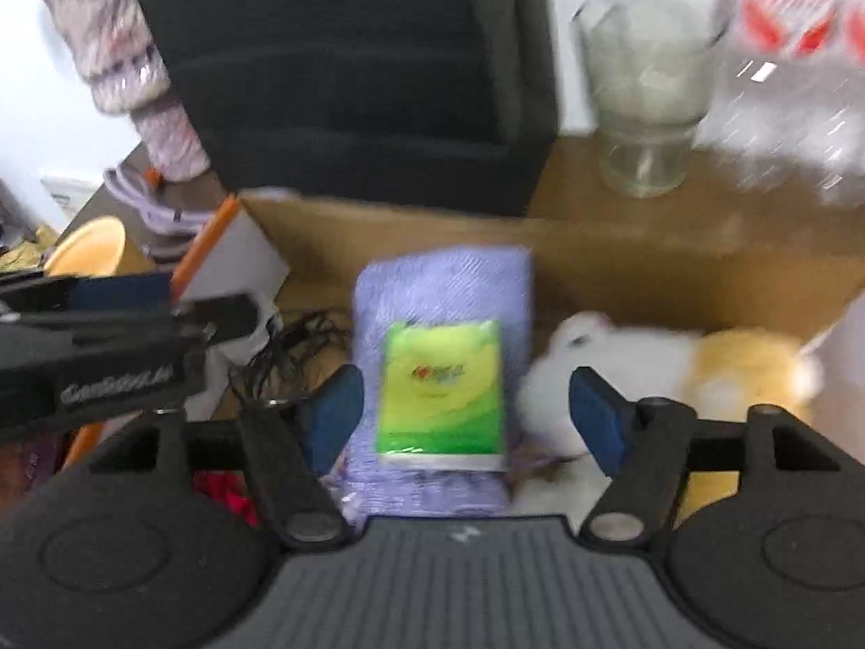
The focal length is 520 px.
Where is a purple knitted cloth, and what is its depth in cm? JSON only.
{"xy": [461, 285], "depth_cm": 23.0}
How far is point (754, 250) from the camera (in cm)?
18.8
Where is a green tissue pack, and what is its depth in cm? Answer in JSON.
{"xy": [441, 412], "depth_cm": 19.7}
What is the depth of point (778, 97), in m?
0.252
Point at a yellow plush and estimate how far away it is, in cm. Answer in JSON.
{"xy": [741, 368], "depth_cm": 16.8}
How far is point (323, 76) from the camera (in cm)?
27.6
